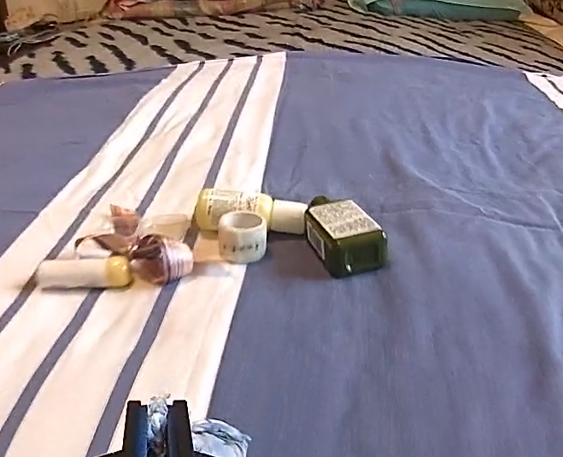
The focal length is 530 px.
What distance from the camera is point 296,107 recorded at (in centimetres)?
66.8

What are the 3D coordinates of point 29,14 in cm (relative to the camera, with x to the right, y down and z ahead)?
(-102.6, -97.0, 196.8)

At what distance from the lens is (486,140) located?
59.5cm

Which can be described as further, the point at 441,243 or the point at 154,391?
the point at 441,243

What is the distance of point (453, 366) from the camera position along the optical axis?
272 mm

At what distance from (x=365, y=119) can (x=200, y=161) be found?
219mm

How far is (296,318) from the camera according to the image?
0.313m

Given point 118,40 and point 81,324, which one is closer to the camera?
point 81,324

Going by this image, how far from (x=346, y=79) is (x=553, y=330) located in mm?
575

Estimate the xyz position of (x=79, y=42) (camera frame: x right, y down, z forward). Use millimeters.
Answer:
(-538, -542, 1347)

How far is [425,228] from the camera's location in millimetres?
399

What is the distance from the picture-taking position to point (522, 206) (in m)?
0.455

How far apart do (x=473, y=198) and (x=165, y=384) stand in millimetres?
325

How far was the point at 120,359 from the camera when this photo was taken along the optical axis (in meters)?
0.280

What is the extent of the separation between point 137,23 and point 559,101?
123.3 cm

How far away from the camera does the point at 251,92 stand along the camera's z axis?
2.424ft

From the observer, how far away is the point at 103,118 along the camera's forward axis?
0.696 metres

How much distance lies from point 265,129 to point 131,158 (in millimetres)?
156

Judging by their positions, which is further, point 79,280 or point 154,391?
point 79,280

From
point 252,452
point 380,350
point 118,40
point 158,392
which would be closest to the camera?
point 252,452

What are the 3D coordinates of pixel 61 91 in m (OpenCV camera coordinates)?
(-0.377, -0.253, 0.859)

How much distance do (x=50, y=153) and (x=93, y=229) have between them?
0.231 meters

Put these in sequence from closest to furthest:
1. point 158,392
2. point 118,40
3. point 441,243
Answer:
point 158,392 → point 441,243 → point 118,40
